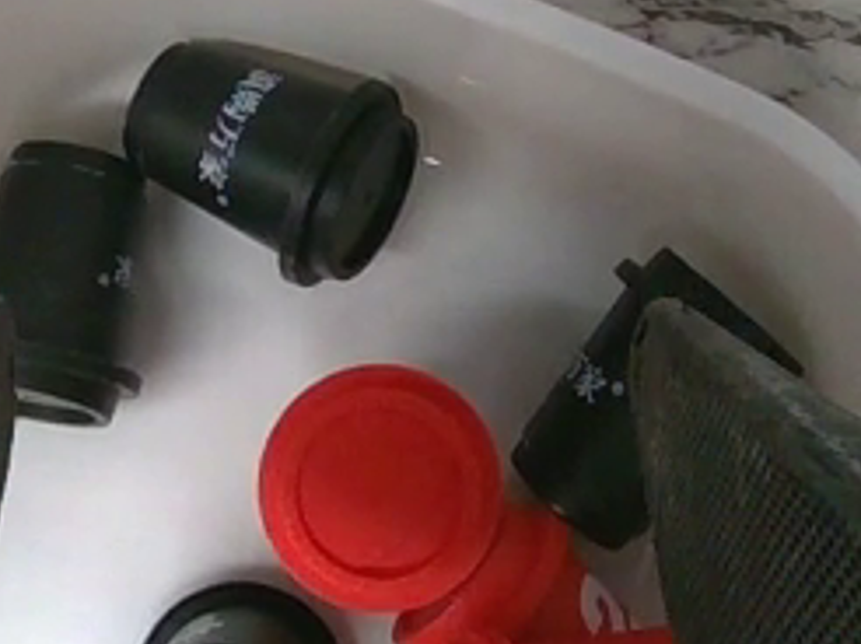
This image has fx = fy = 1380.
To widen the gap between the black coffee capsule seen at (292, 148) and the black pod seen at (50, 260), which way in the picture should the black coffee capsule seen at (292, 148) be slid, left or right? -> right
If the box drawn around the black coffee capsule seen at (292, 148) is expanded until it covers the black pod too, which vertical edge of the box stays where it was, the right or left one? -> right
Trimming the picture strip by strip from its top, does the black pod survive longer than the black coffee capsule seen at (292, 148)? -> yes
